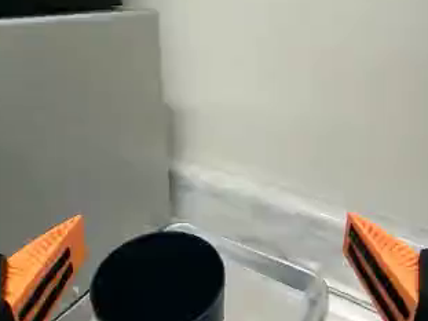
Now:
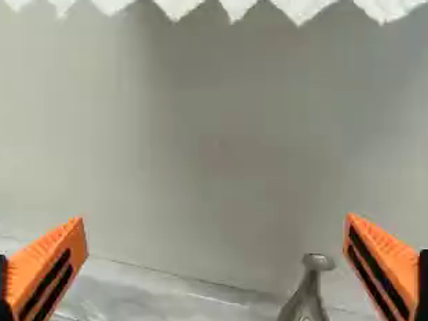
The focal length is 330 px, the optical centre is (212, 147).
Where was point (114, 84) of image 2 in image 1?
out of view
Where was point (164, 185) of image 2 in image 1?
out of view
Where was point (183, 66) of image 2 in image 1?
out of view
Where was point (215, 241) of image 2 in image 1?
out of view
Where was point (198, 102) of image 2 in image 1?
out of view
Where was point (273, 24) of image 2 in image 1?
out of view
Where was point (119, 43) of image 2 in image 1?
out of view
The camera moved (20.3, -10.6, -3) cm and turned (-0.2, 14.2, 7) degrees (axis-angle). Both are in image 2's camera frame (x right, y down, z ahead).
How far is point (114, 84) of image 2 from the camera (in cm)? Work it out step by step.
Same point in image 1: out of view, so can't triangulate
Depth by eye ≈ 35.7 cm
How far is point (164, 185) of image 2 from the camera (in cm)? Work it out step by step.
Same point in image 1: out of view, so can't triangulate
Depth by eye ≈ 39.3 cm
